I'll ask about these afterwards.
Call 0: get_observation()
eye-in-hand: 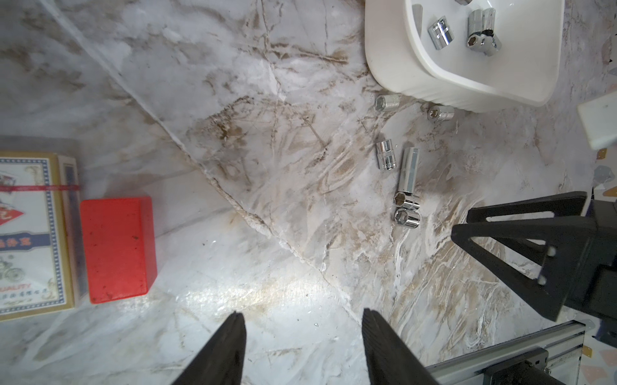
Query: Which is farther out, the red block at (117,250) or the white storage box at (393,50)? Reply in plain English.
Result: Checking the red block at (117,250) against the white storage box at (393,50), the farther from the camera turns out to be the white storage box.
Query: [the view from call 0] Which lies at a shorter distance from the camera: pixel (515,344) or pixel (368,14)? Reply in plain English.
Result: Depth-wise, of pixel (515,344) and pixel (368,14), the nearer is pixel (368,14).
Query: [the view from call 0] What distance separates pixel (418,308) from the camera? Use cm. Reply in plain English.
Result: Measured from the camera, pixel (418,308) is 27.6 cm away.
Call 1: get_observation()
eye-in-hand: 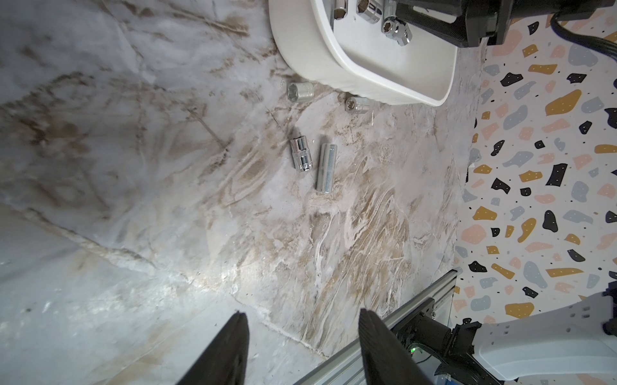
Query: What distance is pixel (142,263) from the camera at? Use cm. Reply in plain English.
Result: The picture puts pixel (142,263) at a depth of 14.1 cm.
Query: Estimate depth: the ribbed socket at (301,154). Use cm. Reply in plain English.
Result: The picture puts the ribbed socket at (301,154) at a depth of 19.7 cm.
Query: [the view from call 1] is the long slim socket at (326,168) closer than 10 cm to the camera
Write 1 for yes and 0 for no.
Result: 0
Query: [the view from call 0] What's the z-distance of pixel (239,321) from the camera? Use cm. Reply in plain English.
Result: The camera is separated from pixel (239,321) by 9.0 cm.
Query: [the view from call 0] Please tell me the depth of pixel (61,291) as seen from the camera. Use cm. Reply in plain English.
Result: Relative to the camera, pixel (61,291) sits at a depth of 12.6 cm.
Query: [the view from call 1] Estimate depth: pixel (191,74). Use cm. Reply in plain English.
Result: The depth at pixel (191,74) is 14.4 cm.
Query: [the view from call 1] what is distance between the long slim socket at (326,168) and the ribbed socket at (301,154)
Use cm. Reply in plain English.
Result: Taking depth into account, the long slim socket at (326,168) and the ribbed socket at (301,154) are 3.6 cm apart.
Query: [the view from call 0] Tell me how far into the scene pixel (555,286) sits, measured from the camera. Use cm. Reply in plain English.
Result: Pixel (555,286) is at a depth of 14.0 cm.
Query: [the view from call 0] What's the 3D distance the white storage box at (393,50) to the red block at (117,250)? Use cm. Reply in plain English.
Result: From the white storage box at (393,50) to the red block at (117,250) it is 24.0 cm.
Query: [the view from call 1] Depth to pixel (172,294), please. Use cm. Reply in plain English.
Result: The camera is separated from pixel (172,294) by 15.5 cm.
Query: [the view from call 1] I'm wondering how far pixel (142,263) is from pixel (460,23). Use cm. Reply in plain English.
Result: The distance from pixel (460,23) to pixel (142,263) is 31.6 cm.
